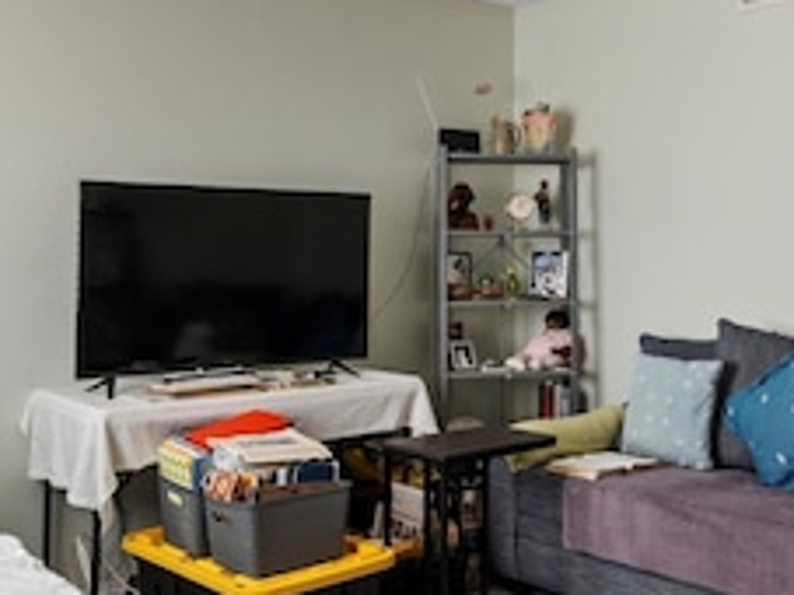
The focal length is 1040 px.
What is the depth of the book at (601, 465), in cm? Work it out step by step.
Opposite edges: (548, 472), (656, 460)
Actual size ~ 37.0 cm
Size in the image = sqrt((656 - 548)**2 + (472 - 460)**2) = 109 px
Depth = focal length * actual size / size in the image = 1040 * 37.0 / 109 = 353.0 cm
